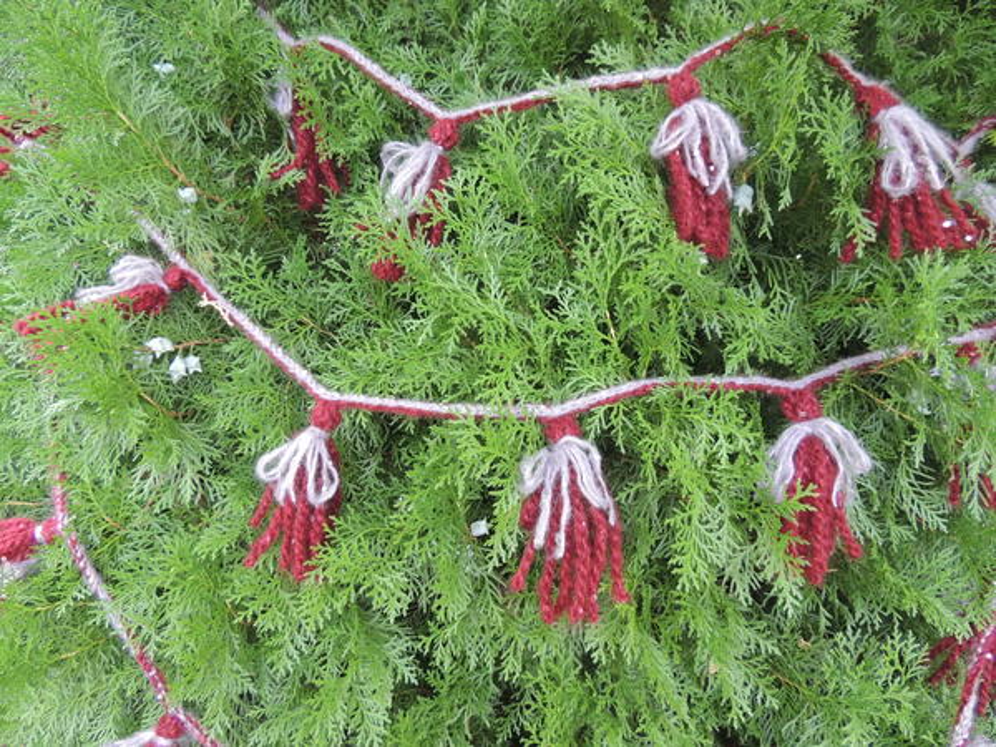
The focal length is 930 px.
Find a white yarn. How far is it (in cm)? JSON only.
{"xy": [560, 478], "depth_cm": 44.9}
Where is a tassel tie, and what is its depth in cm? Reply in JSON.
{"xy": [570, 525], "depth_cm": 45.1}
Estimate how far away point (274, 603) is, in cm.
49.2
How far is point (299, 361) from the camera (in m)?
0.505
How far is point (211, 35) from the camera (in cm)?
48.2
